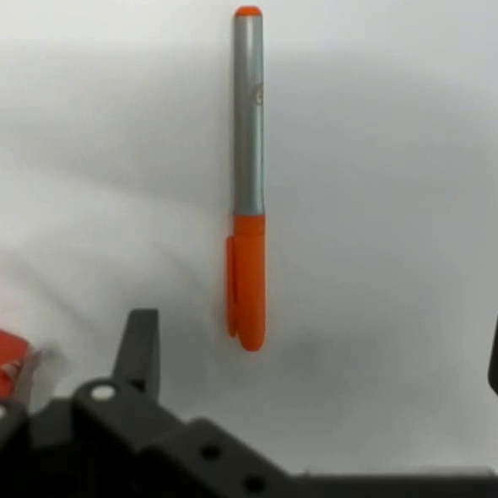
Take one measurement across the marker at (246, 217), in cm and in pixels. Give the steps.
True size ≈ 13.9 cm
Opposite edges: (246, 7), (246, 350)
Apparent size = 350 − 7 = 343 px
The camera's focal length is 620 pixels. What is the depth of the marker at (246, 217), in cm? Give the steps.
Distance = focal length × true size ÷ apparent size = 620 × 13.9 ÷ 343 = 25.1 cm
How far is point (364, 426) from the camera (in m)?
0.306
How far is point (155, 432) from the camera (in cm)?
9.9
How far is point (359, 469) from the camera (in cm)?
31.8
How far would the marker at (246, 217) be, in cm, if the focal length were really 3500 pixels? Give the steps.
Distance = focal length × true size ÷ apparent size = 3500 × 13.9 ÷ 343 = 141.8 cm
